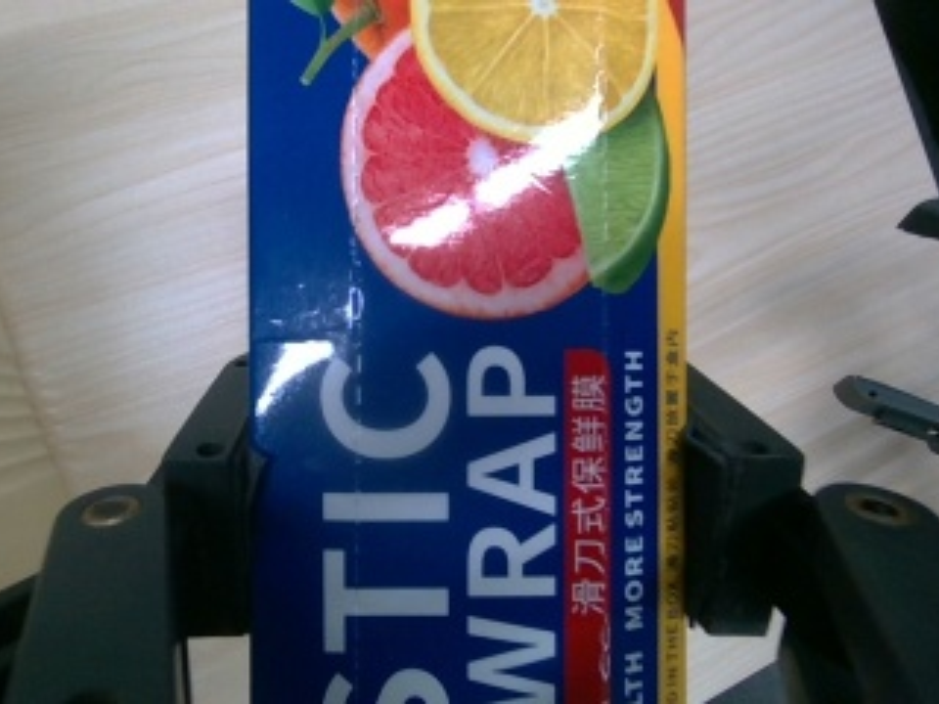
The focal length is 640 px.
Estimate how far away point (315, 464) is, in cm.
7.8
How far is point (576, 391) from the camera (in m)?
0.08
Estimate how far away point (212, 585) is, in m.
0.07
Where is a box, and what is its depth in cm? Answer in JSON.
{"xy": [468, 124], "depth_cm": 7.9}
